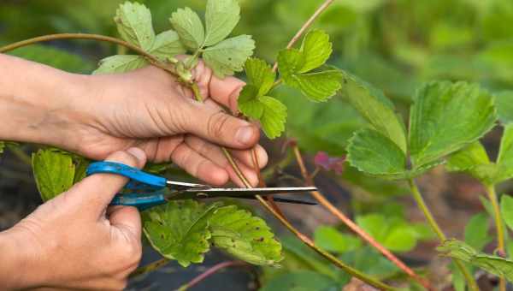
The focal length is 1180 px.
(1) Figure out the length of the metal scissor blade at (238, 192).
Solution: Approx. 110 mm
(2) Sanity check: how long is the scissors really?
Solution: Approx. 172 mm
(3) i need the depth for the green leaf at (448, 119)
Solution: Approx. 931 mm
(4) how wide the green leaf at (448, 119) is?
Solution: Approx. 57 mm
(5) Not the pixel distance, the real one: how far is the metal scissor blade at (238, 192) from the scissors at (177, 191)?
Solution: Approx. 48 mm
